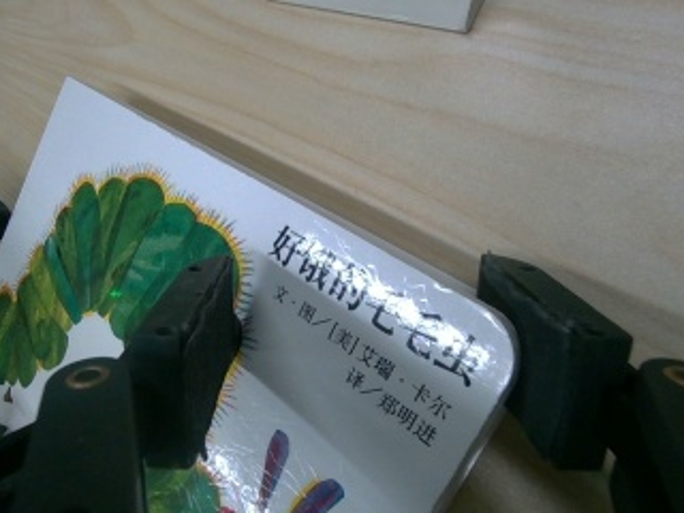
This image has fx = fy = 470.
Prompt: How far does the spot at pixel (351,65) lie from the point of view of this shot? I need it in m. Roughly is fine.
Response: 0.14 m

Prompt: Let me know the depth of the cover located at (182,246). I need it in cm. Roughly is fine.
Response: 11 cm

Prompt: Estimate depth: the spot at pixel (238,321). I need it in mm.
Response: 97 mm

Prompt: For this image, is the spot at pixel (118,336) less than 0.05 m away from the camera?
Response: no

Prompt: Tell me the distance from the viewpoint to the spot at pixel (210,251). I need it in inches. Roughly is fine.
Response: 4 in

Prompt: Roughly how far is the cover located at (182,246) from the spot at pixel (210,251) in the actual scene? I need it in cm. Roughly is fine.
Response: 1 cm

